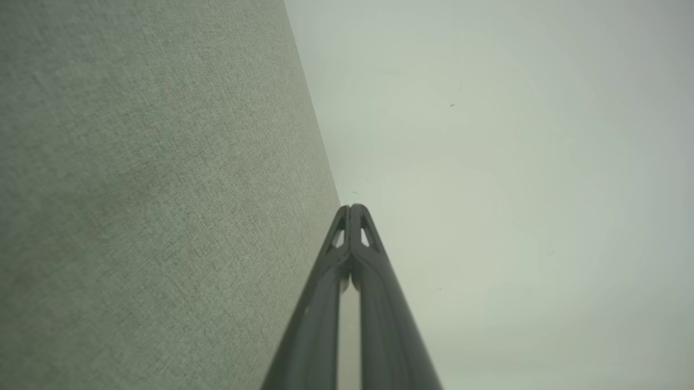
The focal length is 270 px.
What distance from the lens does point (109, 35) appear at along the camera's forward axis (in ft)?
0.424

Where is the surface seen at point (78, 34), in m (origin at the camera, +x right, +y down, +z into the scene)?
(-0.131, -0.083, 0.116)

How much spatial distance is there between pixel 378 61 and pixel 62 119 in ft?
1.438

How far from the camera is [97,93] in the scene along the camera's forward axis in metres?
0.124

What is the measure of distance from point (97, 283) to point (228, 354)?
0.106 m

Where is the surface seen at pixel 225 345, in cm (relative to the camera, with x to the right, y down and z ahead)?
(-8.9, 10.2, 18.7)

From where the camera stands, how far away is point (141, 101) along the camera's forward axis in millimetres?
144

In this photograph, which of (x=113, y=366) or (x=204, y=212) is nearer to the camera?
(x=113, y=366)

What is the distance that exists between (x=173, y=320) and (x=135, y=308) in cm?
2.5

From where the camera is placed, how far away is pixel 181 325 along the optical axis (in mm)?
156

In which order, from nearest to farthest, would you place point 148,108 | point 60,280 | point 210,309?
point 60,280 < point 148,108 < point 210,309

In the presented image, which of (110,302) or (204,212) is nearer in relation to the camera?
(110,302)

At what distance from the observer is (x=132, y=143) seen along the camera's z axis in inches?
5.44

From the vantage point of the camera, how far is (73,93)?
0.114 metres

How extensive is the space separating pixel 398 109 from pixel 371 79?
2.81 inches

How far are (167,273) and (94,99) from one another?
0.099 meters

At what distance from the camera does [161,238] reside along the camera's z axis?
0.494 ft

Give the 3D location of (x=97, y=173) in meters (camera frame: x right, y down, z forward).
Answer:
(-0.122, -0.016, 0.122)

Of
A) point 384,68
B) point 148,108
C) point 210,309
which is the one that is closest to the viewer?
point 148,108

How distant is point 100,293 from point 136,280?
1.7cm

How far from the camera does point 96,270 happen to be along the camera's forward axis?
118mm

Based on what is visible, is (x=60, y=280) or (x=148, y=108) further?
(x=148, y=108)

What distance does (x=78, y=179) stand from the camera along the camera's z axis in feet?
0.375
